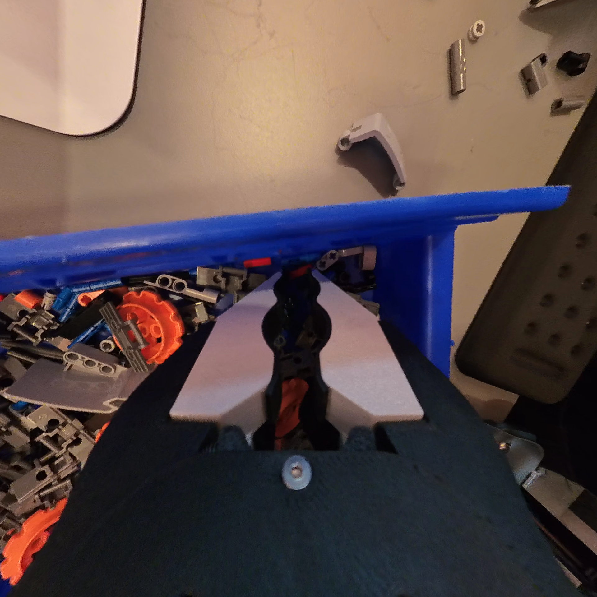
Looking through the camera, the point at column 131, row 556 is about 3.9 cm away.
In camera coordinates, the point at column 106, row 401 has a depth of 12.1 cm.
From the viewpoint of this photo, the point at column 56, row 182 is 12.7 cm away.
